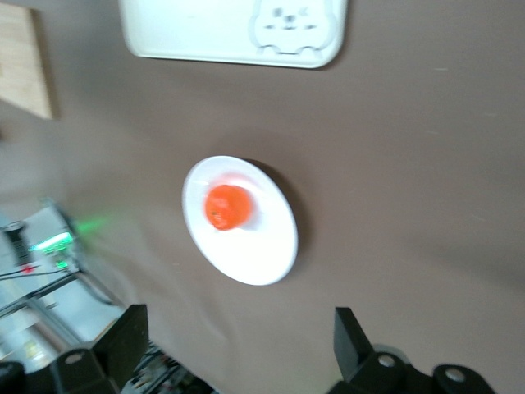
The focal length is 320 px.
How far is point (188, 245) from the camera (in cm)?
66.1
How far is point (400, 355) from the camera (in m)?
0.458
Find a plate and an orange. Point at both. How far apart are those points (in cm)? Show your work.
Plate: at (262, 245), depth ≈ 52.9 cm
Orange: at (227, 206), depth ≈ 47.7 cm
Offset in the image plane ≈ 8.5 cm
Depth offset = 52.9 − 47.7 = 5.2 cm
Straight-line distance = √(offset in the image plane² + depth offset²) = √(8.5² + 5.2²) = 10.0 cm
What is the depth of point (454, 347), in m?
0.408
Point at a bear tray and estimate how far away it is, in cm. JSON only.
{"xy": [198, 29], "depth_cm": 45.9}
